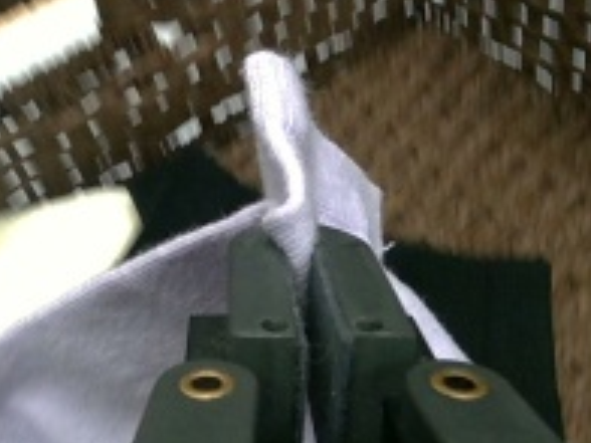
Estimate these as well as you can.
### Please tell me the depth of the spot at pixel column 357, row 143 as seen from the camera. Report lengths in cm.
25.4 cm.

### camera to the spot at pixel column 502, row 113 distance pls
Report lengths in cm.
26.4 cm.

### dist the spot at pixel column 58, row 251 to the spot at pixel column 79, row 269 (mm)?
9 mm.

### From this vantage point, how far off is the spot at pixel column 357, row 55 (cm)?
27.9 cm.

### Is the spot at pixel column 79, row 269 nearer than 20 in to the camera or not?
Yes.

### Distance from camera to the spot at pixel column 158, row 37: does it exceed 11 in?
No.

